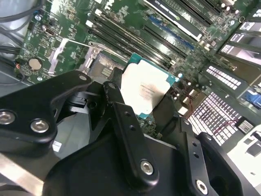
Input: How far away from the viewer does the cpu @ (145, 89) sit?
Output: About 14.6 centimeters.
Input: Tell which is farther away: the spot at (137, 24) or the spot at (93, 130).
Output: The spot at (137, 24).
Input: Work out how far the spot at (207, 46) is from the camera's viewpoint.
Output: About 21.7 centimeters.
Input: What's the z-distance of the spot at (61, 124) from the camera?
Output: About 26.1 centimeters.
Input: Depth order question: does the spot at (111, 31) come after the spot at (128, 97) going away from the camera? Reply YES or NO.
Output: YES.
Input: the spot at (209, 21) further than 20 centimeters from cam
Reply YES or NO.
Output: YES.
